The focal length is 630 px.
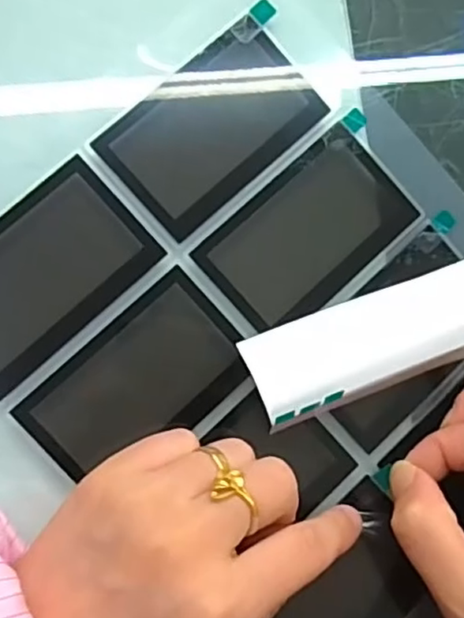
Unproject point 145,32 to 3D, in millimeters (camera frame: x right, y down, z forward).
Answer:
(-35, -111, 258)

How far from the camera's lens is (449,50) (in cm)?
27.7

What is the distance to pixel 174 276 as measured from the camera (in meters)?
0.250

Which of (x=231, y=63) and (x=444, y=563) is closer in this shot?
(x=444, y=563)

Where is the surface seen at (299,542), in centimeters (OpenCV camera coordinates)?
(2.2, 7.7, 20.5)

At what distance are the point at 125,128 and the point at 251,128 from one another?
50 millimetres

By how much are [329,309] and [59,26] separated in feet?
0.514

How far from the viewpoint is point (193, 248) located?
252 millimetres

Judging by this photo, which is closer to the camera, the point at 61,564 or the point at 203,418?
the point at 61,564

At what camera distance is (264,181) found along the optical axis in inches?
10.19

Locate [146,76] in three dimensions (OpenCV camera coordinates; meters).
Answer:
(-0.034, -0.092, 0.253)

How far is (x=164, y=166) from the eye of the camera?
0.253 meters

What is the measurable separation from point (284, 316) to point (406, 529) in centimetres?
9.2

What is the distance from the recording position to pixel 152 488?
205 mm

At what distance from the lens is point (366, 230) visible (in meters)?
0.264

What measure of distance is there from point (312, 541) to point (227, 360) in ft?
0.247

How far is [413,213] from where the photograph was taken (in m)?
0.266

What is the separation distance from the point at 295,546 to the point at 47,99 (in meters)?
0.191

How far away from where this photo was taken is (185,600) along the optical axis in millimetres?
182

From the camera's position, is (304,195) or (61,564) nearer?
(61,564)
